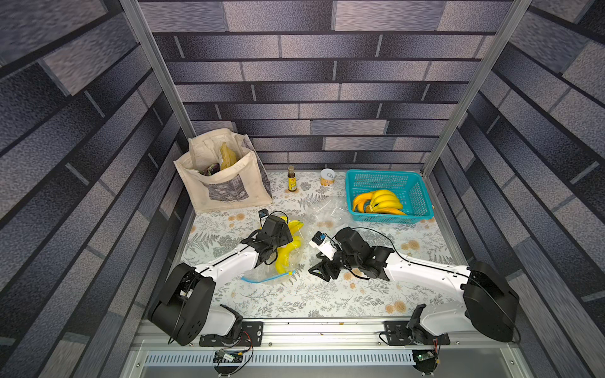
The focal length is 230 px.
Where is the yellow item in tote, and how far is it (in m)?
(229, 157), 0.959 m
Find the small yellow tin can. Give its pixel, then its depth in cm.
(327, 176), 114.2 cm
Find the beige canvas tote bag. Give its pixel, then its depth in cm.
(245, 182), 93.8 cm
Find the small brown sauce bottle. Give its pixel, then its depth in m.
(292, 181), 1.092 m
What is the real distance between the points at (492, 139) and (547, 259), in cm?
42.1
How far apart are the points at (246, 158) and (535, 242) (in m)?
0.97
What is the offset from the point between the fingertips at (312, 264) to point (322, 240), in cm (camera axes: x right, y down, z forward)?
2.8, -10.1, -8.7
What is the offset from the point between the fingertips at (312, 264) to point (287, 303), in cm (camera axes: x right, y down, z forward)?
-9.1, 14.8, 1.9
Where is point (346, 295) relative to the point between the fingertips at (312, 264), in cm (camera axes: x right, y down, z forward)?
12.4, 12.8, 3.6
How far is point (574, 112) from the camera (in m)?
0.57
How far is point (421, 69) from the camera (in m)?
0.88
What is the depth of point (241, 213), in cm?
107.4
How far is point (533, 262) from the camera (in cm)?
67.8
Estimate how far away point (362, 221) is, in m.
1.02
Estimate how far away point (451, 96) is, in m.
0.96
